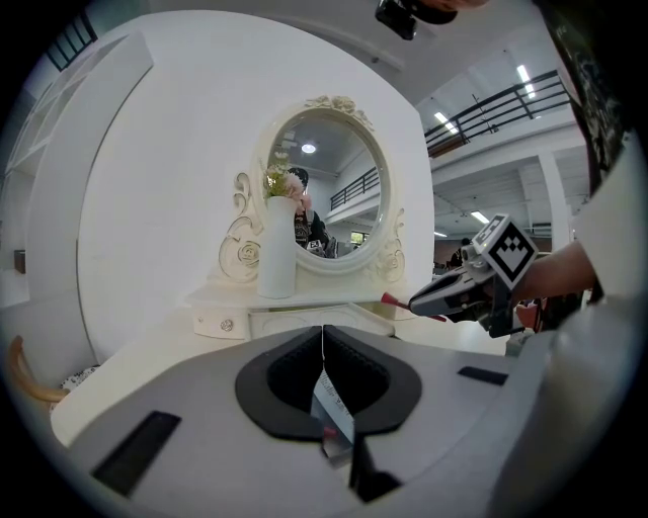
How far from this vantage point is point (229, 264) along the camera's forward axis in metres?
0.373

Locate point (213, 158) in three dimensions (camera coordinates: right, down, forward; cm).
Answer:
(-32.5, -28.8, 34.5)

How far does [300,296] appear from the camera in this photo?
1.211ft

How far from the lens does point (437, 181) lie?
2.378 meters

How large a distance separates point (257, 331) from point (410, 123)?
3.953 feet

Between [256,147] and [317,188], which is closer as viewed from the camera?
[256,147]

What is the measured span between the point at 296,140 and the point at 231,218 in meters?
0.347

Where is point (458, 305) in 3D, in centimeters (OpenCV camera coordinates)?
(18.5, 6.8, 16.3)

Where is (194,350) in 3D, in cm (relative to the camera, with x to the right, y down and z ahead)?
(-25.6, 19.0, 22.1)

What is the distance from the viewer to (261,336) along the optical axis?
0.652 ft

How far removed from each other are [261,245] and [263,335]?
0.210 meters

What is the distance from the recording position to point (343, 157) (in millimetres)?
529

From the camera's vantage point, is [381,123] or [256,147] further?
[381,123]

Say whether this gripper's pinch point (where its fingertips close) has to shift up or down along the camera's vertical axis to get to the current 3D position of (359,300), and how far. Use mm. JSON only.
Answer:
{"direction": "down", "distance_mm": 69}

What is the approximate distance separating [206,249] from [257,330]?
29.1cm

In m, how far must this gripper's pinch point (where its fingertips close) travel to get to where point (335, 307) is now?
0.249

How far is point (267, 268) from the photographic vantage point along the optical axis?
33.5 centimetres

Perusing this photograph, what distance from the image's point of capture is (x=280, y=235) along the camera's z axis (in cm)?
34.6

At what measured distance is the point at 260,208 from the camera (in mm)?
388

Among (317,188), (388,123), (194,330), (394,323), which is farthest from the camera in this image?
(388,123)

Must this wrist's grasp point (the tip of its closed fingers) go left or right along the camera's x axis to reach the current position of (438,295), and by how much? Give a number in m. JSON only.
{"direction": "right", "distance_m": 0.155}

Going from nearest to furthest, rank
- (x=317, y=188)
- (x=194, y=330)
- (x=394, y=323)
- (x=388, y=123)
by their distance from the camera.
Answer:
(x=194, y=330) < (x=394, y=323) < (x=317, y=188) < (x=388, y=123)

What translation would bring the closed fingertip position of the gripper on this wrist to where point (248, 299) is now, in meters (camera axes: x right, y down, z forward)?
(-0.169, 0.042, 0.193)

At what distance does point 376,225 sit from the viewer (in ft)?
1.880

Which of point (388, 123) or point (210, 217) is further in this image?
point (388, 123)

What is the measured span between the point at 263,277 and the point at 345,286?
280mm

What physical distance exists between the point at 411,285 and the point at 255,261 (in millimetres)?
643
